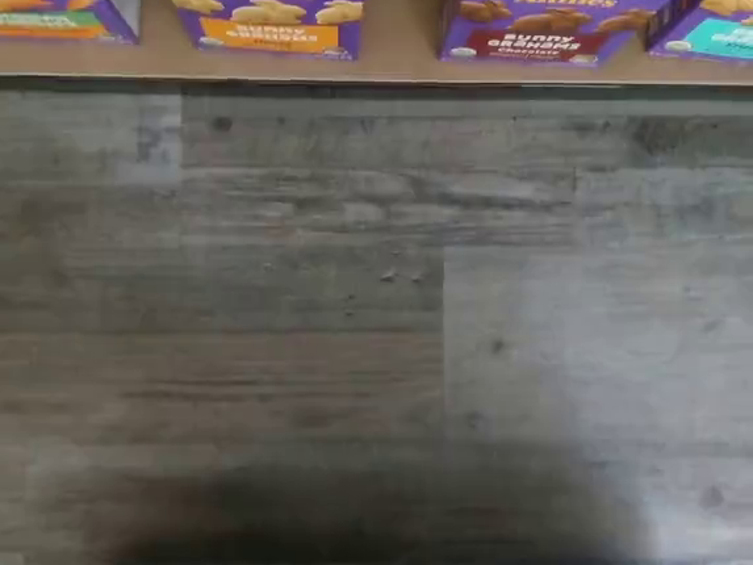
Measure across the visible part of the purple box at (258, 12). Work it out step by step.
Physical size ≈ 13.4 cm
Endpoints: (180, 12), (362, 12)
Apparent size = 362 − 180 = 182 px
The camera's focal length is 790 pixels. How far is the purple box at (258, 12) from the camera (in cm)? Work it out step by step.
Distance = focal length × physical size ÷ apparent size = 790 × 13.4 ÷ 182 = 58.2 cm
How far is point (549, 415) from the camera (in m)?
0.75
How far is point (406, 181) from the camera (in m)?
0.75
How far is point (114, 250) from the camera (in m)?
0.74
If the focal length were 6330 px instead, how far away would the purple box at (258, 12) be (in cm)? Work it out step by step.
Distance = focal length × physical size ÷ apparent size = 6330 × 13.4 ÷ 182 = 466.1 cm
